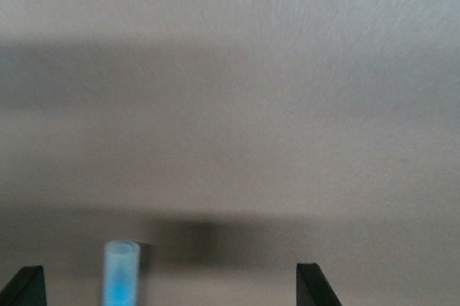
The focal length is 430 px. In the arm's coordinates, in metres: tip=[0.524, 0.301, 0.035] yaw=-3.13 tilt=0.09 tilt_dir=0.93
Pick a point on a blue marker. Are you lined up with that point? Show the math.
Blue marker: pixel (122, 253)
Where the gripper would land: (179, 233)
Gap right in the picture ≈ -0.026 m
Gap up in the picture ≈ -0.009 m
Picture right, in the arm's axes = (cos(yaw), sin(yaw)) = (cos(-3.13), sin(-3.13)) = (-1.000, -0.012)
Picture up, in the arm's axes = (-sin(yaw), cos(yaw)) = (0.012, -1.000)
Move = gap right × picture right + gap up × picture up = -0.026 × (-1.000, -0.012) + (-0.009) × (0.012, -1.000) = (0.026, 0.009) m
New position = tip + move = (0.524, 0.301) + (0.026, 0.009) = (0.550, 0.310) m
Length of the move = √(0.026² + 0.009²) = 0.028 m
Lined up (within 0.02 m)? 0.028 ≥ 0.02, so no
